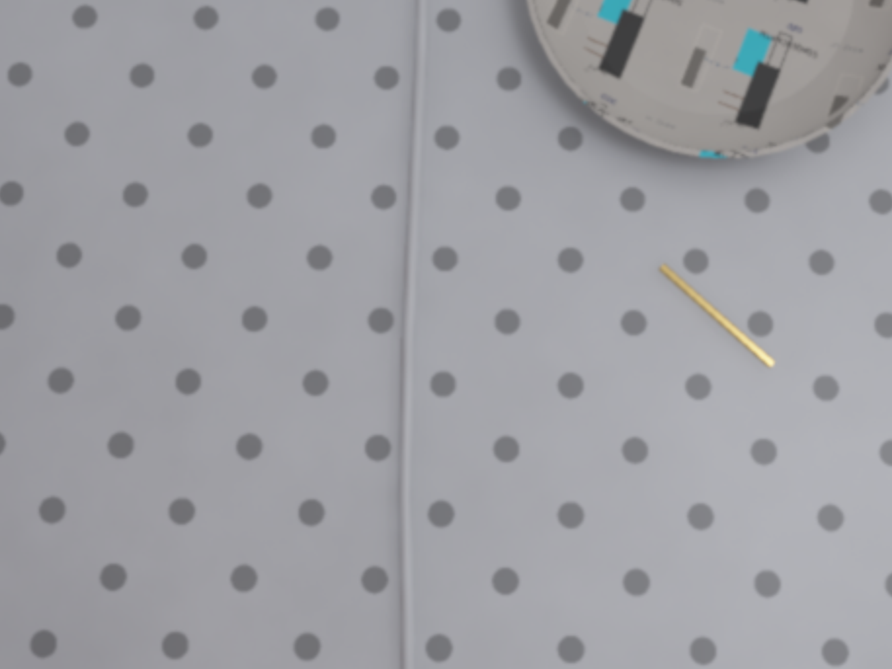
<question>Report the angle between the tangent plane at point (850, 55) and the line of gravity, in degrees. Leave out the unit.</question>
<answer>59</answer>
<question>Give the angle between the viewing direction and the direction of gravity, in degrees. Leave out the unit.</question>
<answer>8</answer>
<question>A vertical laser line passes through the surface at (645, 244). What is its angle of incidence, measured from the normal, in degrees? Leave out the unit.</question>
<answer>0</answer>
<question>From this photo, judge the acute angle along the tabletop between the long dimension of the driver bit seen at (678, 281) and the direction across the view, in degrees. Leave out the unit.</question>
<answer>43</answer>
